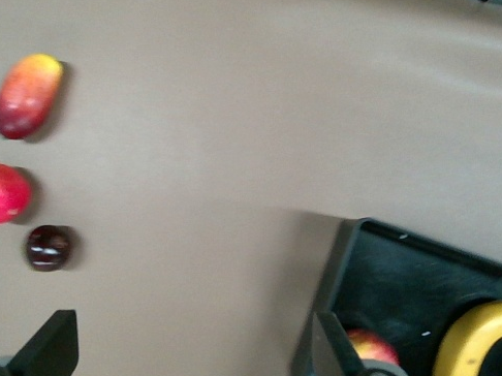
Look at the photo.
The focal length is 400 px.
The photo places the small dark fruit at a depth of 50.3 centimeters.
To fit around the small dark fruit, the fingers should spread 5.6 centimeters.
